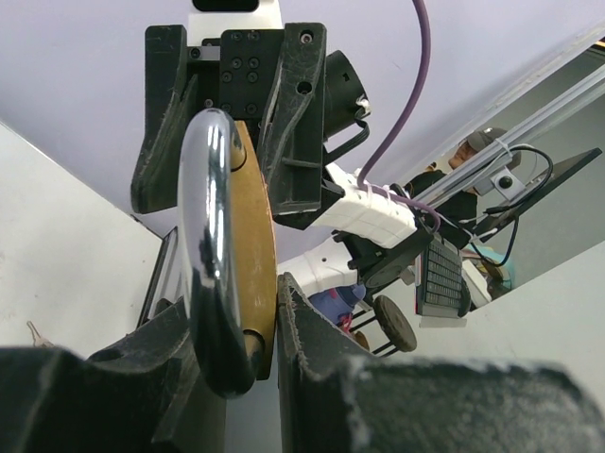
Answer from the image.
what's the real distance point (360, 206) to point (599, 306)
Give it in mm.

I get 2531 mm.

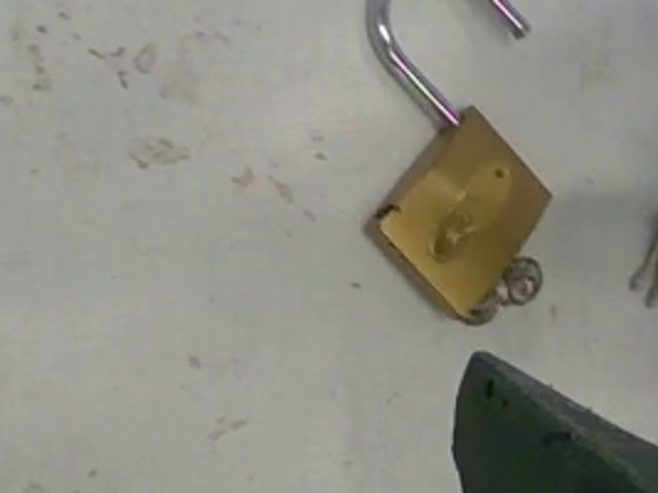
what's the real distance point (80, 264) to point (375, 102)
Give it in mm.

I get 135 mm.

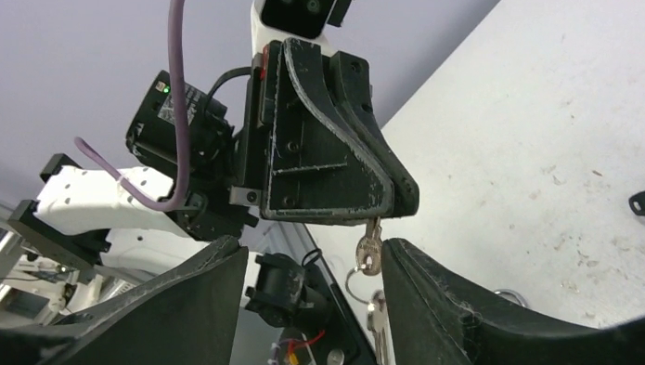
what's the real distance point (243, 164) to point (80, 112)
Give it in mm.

I get 565 mm.

